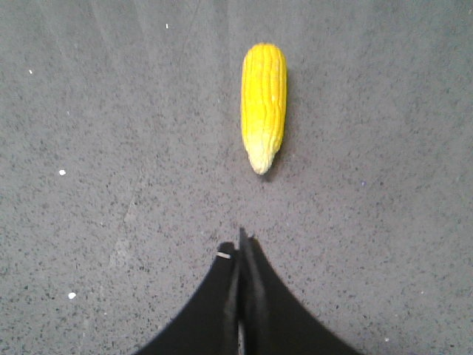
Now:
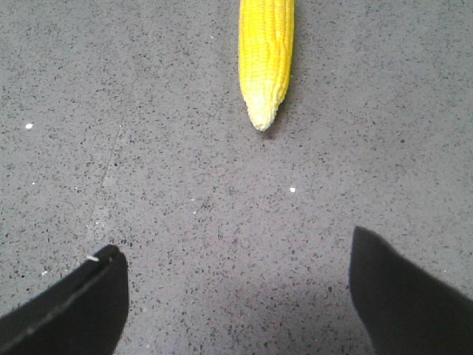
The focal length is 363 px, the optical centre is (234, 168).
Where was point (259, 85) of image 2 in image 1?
[258, 137]
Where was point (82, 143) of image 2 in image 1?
[107, 186]
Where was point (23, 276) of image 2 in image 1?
[53, 298]
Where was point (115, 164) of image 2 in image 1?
[135, 203]
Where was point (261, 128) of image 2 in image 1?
[261, 172]
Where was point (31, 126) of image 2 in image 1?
[64, 172]
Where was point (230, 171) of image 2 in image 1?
[234, 209]
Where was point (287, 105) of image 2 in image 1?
[282, 154]
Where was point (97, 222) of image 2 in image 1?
[119, 251]
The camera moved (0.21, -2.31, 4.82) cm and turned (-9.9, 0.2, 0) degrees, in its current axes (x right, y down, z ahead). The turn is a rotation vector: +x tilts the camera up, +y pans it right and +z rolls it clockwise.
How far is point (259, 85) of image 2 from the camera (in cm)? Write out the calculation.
Match in image 1: (258, 137)
Lens distortion: small
Corrected for the turn = (258, 137) rotated by (9.9, -0.2, 0) degrees = (257, 72)
Parallax in y = 72 − 85 = -13 px
Pixels from centre = 72 − 168 = -96 px
Depth = (focal length × move down − pixels from centre × move ahead) / parallax = (363 × (-2.31) − (-96) × 4.82) / (-13) = (-838.53 − (-462.72)) / (-13) = -375.81 / (-13) = 28.9 cm
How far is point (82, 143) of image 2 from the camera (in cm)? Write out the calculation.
Match in image 1: (107, 186)
Lens distortion: small
Corrected for the turn = (107, 186) rotated by (9.9, -0.2, 0) degrees = (105, 123)
Parallax in x = 105 − 82 = 23 px
Pixels from centre = 105 − 234 = -129 px
Depth = (focal length × move right − pixels from centre × move ahead) / parallax = (363 × 0.21 − (-129) × 4.82) / 23 = (76.23 − (-621.78)) / 23 = 698.01 / 23 = 30.3 cm
